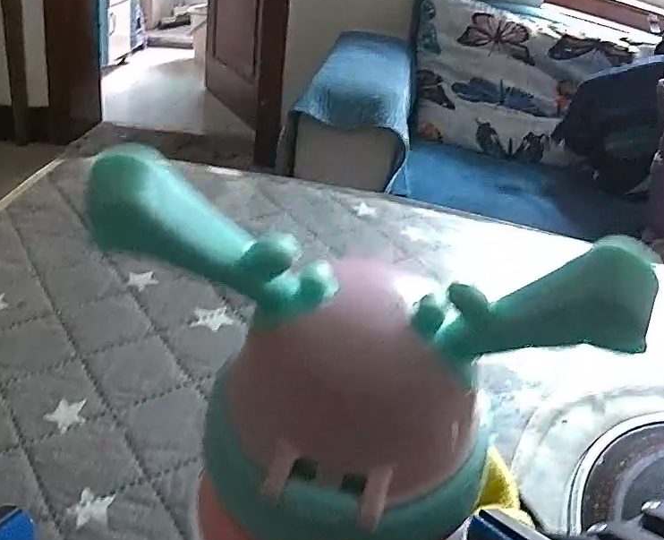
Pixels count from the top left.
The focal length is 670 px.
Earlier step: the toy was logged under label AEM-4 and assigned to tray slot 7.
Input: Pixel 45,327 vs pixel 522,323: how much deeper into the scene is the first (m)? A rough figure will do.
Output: 0.33
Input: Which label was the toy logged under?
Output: AEM-4
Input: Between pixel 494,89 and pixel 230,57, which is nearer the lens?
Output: pixel 494,89
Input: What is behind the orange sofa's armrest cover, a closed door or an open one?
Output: The sofa is blue rather than orange, and the door behind it is open.
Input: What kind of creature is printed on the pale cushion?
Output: The cushion is printed with butterflies.
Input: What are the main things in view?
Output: Pink and green plastic object, quilted table cover, blue sofa, cushion, doorway
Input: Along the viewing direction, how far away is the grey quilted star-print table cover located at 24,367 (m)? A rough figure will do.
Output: 0.41
